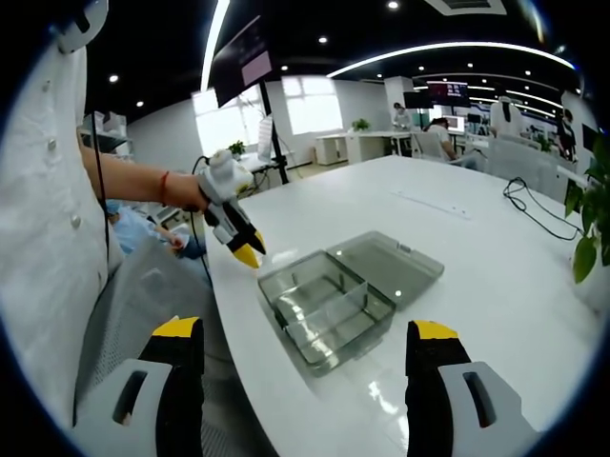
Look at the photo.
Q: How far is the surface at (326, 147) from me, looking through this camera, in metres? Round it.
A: Around 4.60 m.
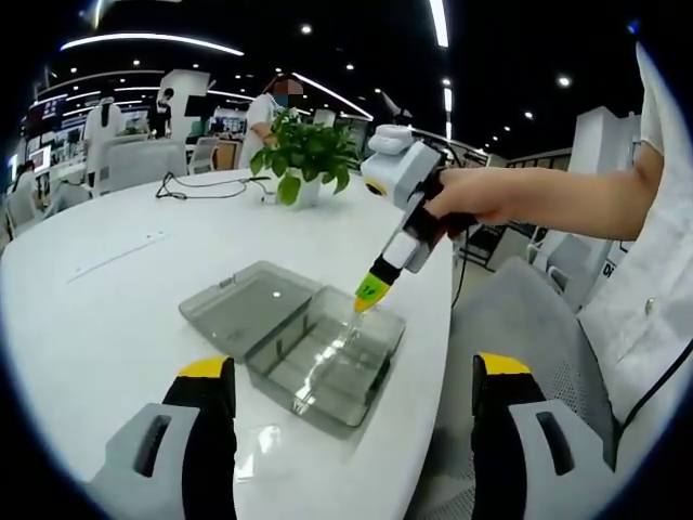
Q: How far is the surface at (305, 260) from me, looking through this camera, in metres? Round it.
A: Around 0.44 m.
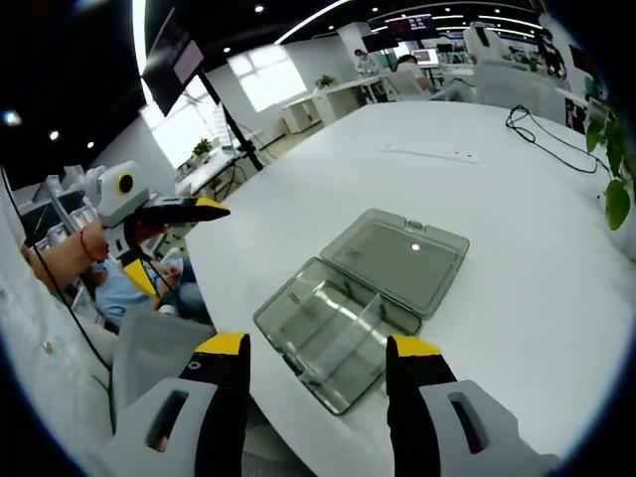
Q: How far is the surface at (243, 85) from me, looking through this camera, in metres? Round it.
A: Around 3.71 m.
